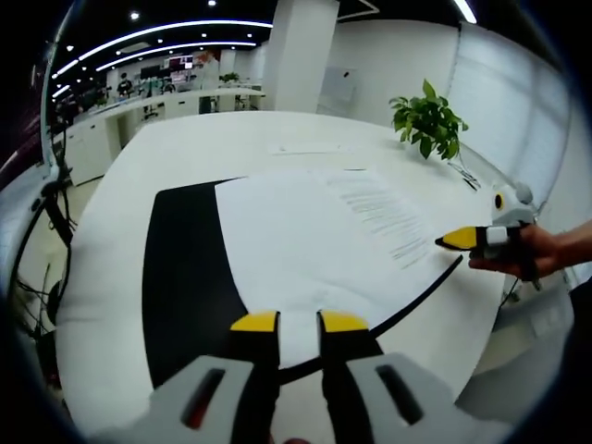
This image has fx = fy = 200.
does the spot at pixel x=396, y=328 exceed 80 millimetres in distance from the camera yes
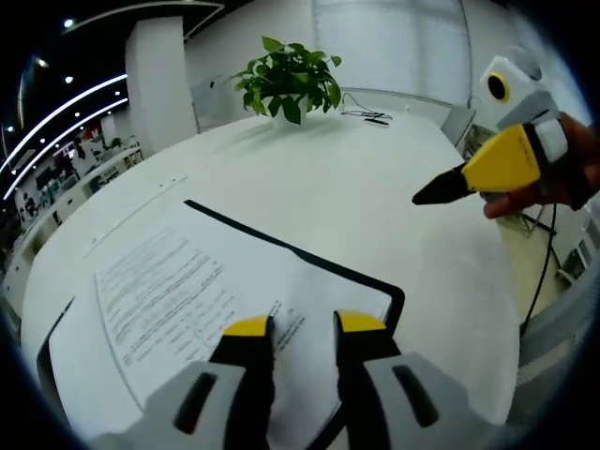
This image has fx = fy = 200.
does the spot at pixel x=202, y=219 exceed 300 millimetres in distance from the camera no
